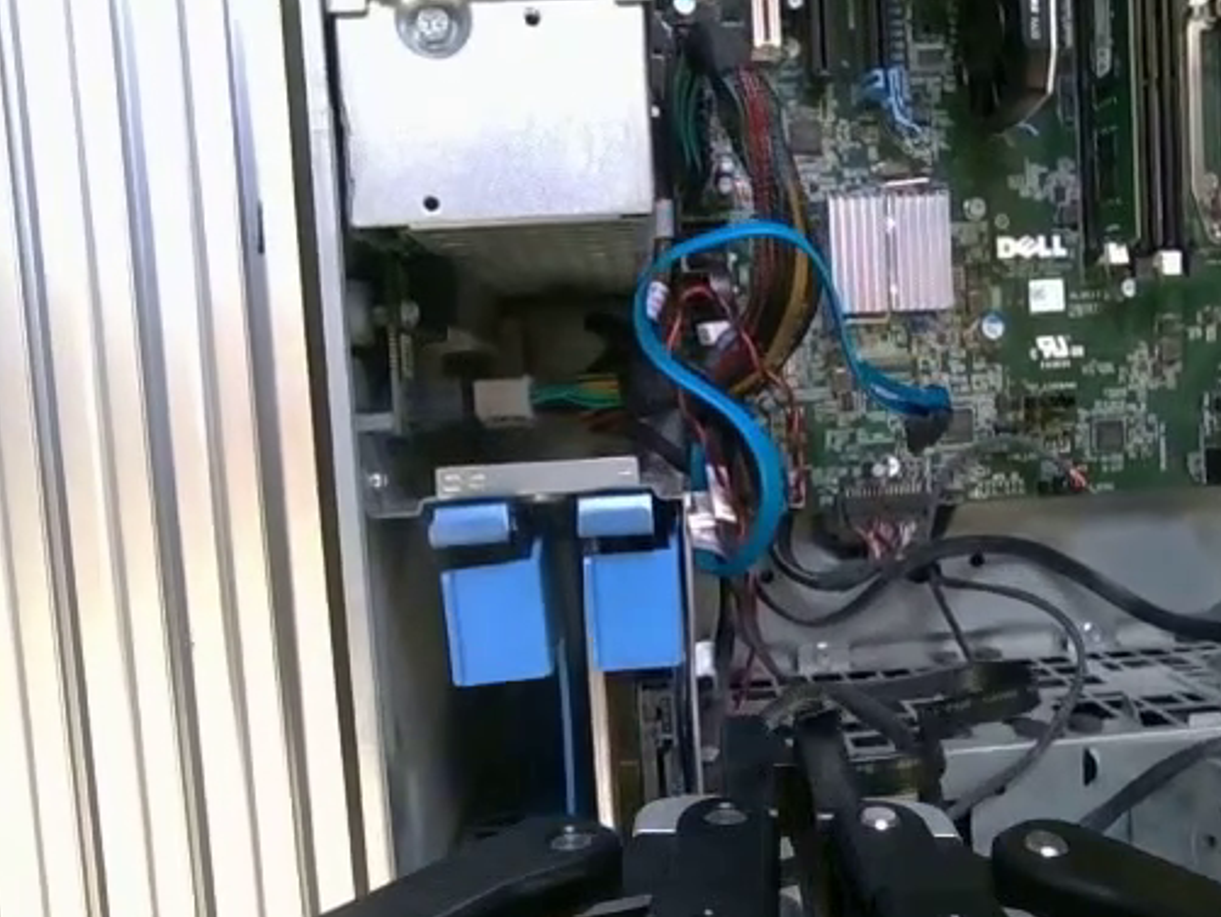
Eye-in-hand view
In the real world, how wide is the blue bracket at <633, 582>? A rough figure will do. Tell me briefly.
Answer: To grasp the blue bracket at <633, 582>, the gripper must open about 0.02 m.
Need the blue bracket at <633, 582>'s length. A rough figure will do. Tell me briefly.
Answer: The physical length of the blue bracket at <633, 582> comes to roughly 0.04 m.
